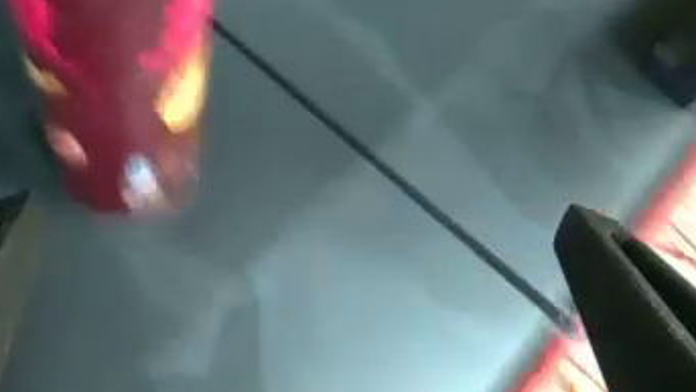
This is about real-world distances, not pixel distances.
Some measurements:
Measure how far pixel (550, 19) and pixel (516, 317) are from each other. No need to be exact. 19cm.
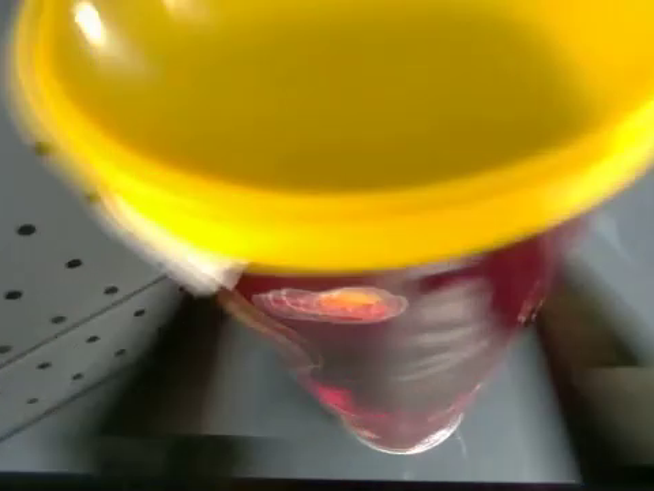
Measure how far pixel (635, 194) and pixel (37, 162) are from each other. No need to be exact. 29cm.
